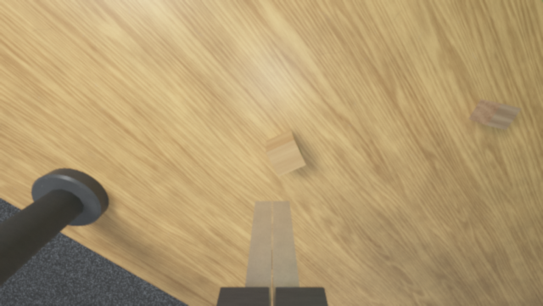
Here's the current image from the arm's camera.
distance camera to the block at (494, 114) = 24.6 centimeters
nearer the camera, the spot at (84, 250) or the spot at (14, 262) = the spot at (14, 262)
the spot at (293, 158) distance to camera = 25.5 centimeters
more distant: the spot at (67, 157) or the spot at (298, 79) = the spot at (67, 157)
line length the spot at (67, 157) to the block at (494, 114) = 53.7 centimeters
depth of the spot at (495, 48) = 24.0 centimeters
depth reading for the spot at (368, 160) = 29.8 centimeters
